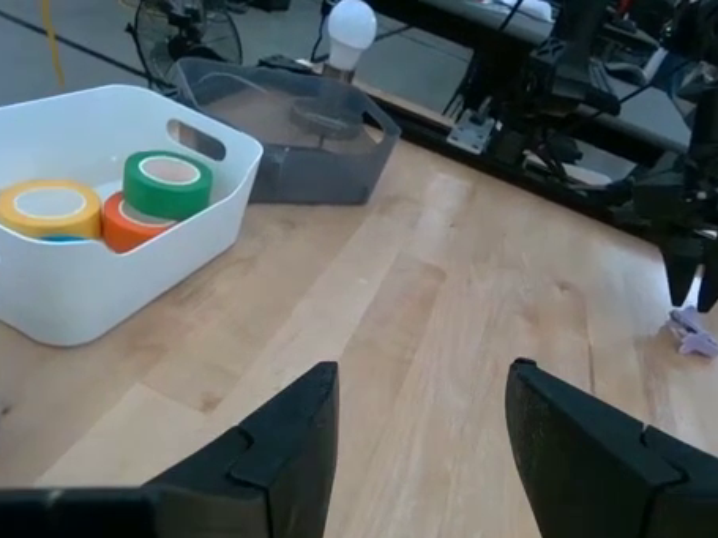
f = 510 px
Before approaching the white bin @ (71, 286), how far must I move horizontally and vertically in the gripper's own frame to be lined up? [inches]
left by 6.5 inches / down by 1.3 inches
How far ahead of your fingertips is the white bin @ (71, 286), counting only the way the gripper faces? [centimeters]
14.9 centimeters
